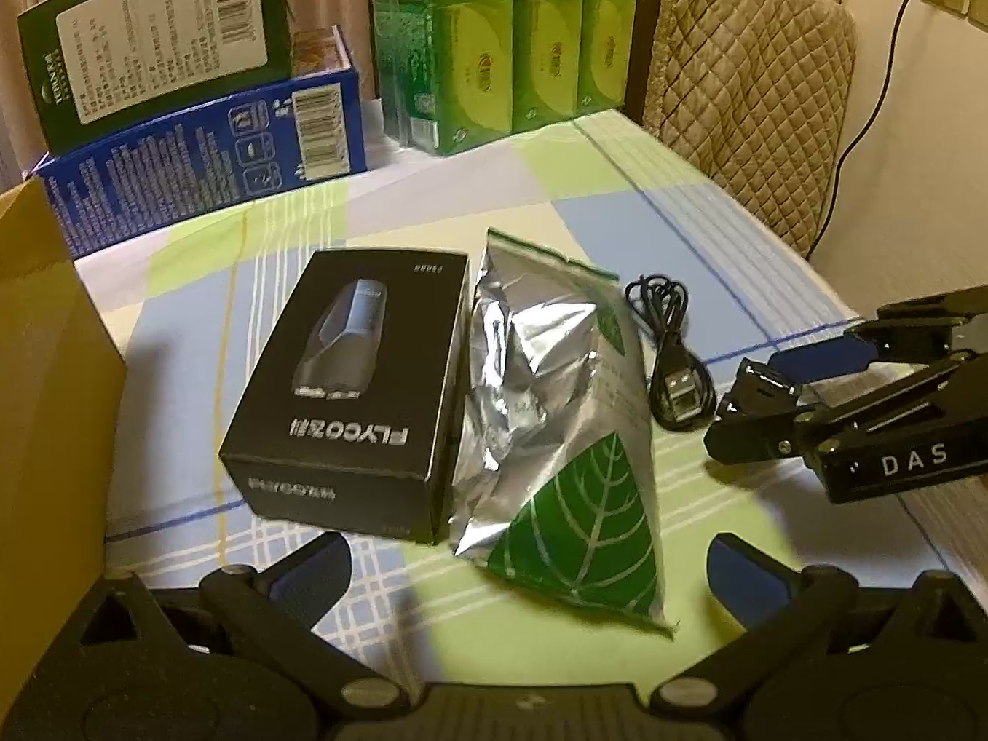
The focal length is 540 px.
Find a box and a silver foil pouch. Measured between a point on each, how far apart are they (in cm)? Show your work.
Box: pixel (340, 432), depth: about 18.0 cm
Silver foil pouch: pixel (554, 504), depth: about 17.5 cm
Difference across the image: about 7.7 cm
Depth difference = 18.0 - 17.5 = 0.5 cm
Distance = sqrt(difference across the image^2 + depth difference^2) = sqrt(7.7^2 + 0.5^2) = 7.7 cm
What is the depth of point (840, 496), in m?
0.14
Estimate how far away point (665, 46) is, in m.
0.51
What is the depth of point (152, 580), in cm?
17.8
